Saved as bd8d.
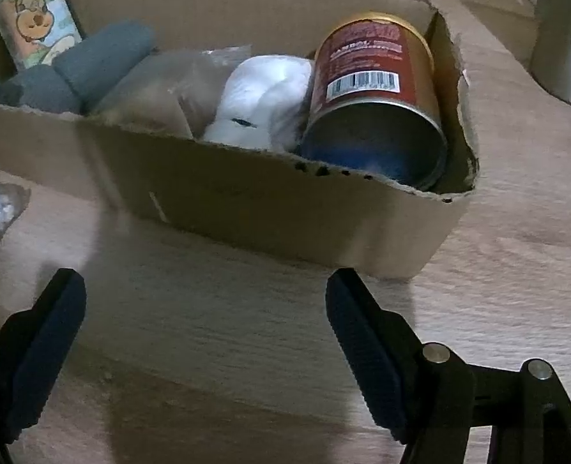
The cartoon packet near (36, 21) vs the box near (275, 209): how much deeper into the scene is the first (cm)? 3.7cm
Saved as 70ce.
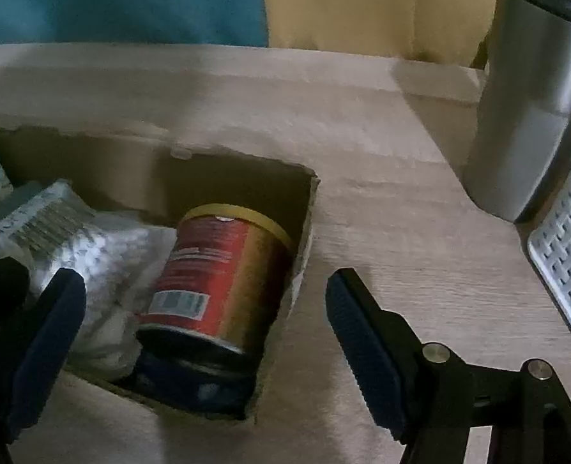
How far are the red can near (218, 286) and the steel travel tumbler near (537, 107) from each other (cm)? 19.8cm
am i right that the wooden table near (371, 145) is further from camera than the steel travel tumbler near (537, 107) Yes
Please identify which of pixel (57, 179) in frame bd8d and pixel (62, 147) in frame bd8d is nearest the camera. Pixel (62, 147) in frame bd8d
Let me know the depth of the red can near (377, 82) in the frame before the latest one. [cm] 12.4cm
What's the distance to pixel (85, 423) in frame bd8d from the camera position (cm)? 12.7cm
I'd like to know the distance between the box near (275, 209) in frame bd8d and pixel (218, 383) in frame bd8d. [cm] 7.0cm
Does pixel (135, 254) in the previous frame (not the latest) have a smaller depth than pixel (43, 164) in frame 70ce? Yes
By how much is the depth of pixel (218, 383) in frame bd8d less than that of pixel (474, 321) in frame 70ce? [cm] 7.4cm
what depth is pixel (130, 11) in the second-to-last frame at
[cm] 20.0cm
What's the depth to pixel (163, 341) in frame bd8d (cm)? 14.8cm
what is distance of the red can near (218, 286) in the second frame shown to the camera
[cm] 14.8cm
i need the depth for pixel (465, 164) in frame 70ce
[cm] 29.6cm
